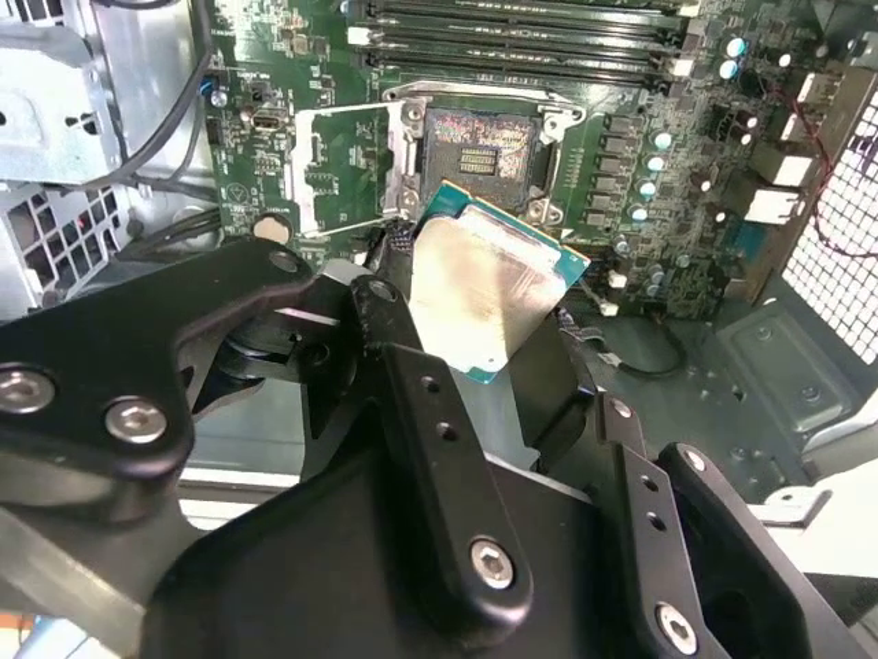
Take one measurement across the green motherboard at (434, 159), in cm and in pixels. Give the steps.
Physical size ≈ 30.2 cm
Edge pixels: (213, 159), (811, 159)
Size in pixels = 811 - 213 = 598 px
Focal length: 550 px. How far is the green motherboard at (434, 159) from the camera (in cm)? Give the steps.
Depth = focal length × physical size / size in pixels = 550 × 30.2 / 598 = 27.8 cm
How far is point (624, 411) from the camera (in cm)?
11.8
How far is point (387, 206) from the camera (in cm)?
30.0
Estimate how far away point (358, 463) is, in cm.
7.6
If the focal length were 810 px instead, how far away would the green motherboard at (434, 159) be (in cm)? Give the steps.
Depth = focal length × physical size / size in pixels = 810 × 30.2 / 598 = 40.9 cm
